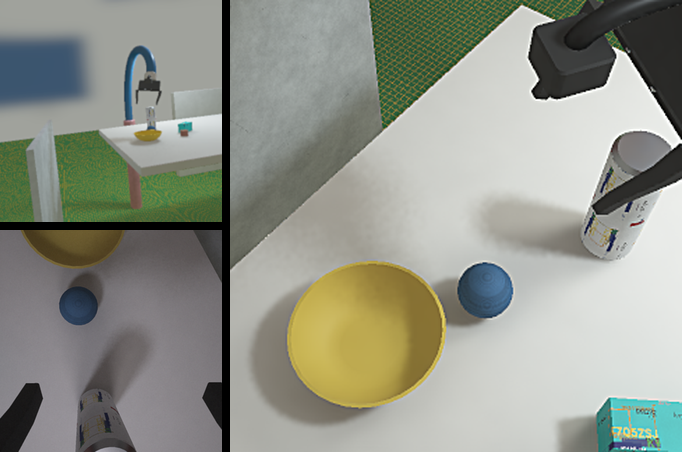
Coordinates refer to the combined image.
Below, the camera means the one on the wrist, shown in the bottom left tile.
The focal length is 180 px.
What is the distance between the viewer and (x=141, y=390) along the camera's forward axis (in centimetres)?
28.0

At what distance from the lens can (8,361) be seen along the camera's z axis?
247 mm

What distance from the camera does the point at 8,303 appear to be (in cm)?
24.3

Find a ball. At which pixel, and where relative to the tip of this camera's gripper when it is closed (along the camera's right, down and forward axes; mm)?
(78, 306), offset (-45, -72, 99)

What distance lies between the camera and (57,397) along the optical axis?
260mm

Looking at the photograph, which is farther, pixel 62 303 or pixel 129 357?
pixel 129 357

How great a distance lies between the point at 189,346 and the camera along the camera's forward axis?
290mm

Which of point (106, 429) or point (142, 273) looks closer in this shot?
point (106, 429)

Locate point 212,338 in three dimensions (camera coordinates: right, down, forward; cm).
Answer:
(16.4, -0.4, 29.5)

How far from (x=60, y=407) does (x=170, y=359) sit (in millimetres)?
181

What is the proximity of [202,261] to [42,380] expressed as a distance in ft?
0.994

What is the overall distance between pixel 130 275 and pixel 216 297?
0.144m

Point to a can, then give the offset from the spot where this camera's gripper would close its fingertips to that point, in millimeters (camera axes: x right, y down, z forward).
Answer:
(100, 424), offset (-17, 44, 50)

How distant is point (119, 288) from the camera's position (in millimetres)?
267

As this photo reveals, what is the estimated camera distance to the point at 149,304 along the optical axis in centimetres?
27.6

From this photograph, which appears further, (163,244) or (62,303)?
(163,244)

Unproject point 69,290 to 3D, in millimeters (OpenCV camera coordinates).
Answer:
(-51, -61, 217)

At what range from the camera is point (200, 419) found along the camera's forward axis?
0.981ft

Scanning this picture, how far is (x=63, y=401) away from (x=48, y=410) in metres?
0.024
